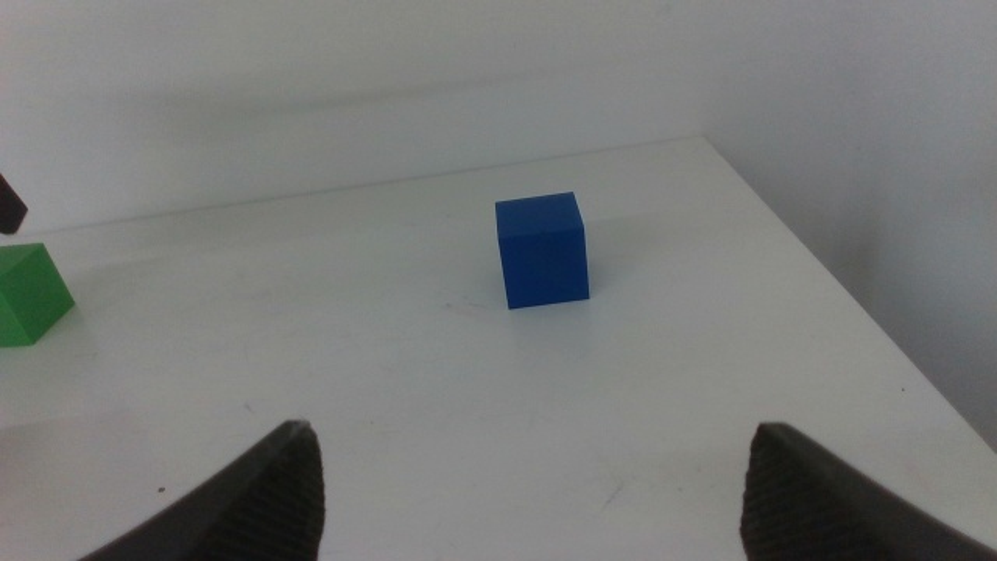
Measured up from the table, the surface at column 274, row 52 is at 12.3 cm.
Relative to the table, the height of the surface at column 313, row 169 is 2.0 cm.
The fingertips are 15.1 cm off the table.
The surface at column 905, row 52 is 7.7 cm above the table.
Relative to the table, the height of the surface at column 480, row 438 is 0.0 cm.
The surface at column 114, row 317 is 0.0 cm above the table.
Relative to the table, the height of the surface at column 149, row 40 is 14.5 cm.
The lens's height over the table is 23.9 cm.
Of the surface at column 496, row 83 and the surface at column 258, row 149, the surface at column 258, row 149 is lower.
